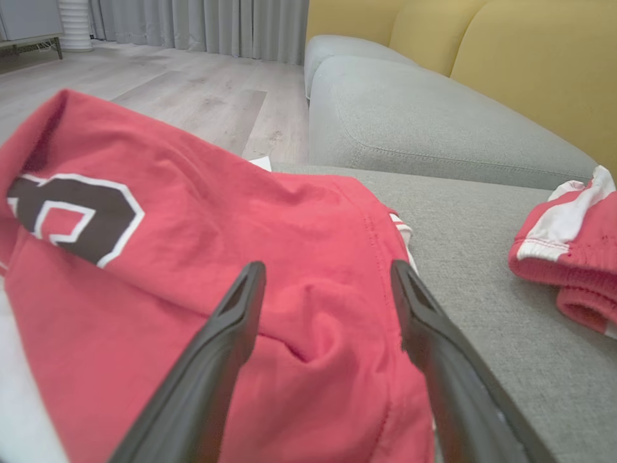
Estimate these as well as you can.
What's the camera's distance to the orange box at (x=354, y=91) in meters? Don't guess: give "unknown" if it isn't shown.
unknown
Which has the larger distance to the camera, the surface at (x=339, y=201) or the surface at (x=255, y=108)?
surface at (x=255, y=108)
Where in the image do you see any jersey, and how far from the camera (in meters)? Don't guess: give "unknown" if it isn't shown.
(x=204, y=257), 0.128 m
Find a yellow backrest and give the pixel. Don't guess: give "unknown" if it isn't shown.
(x=557, y=64)
